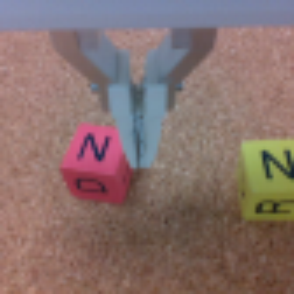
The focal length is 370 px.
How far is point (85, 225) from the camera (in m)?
0.230
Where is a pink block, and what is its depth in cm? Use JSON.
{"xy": [96, 162], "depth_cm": 21.4}
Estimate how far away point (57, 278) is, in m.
0.211
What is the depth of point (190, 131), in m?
0.271
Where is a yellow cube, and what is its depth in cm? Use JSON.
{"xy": [267, 180], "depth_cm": 20.0}
